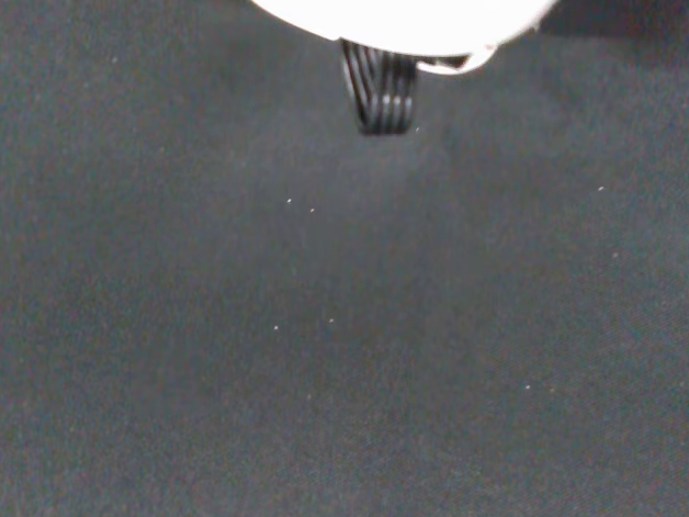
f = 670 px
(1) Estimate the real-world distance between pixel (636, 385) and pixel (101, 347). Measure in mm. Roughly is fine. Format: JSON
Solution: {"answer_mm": 149}
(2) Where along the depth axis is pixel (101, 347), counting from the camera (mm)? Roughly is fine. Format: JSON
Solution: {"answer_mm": 190}
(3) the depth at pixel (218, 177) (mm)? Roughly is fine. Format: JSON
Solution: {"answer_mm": 203}
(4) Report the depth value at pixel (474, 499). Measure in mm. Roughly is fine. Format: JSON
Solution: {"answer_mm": 178}
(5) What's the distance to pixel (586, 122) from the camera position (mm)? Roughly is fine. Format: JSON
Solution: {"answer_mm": 205}
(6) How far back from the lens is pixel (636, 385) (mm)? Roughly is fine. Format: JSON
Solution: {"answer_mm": 185}
